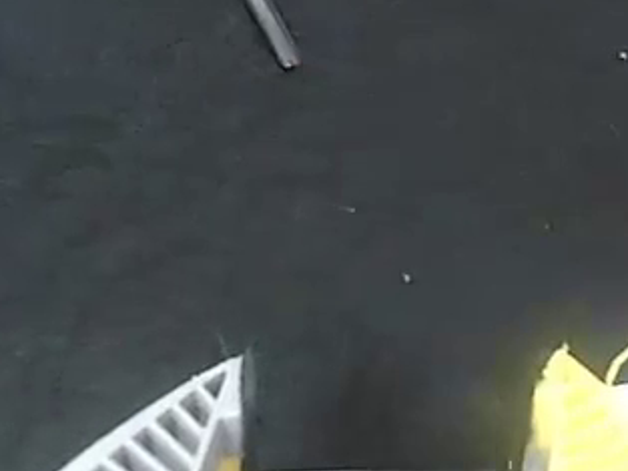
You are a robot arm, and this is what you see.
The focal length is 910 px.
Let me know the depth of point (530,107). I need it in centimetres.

20.4 centimetres

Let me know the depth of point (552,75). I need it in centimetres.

20.8 centimetres

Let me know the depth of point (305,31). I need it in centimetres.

20.5 centimetres

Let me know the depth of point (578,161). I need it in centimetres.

19.9 centimetres

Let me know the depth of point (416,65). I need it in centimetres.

20.5 centimetres

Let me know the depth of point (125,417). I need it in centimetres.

16.4 centimetres

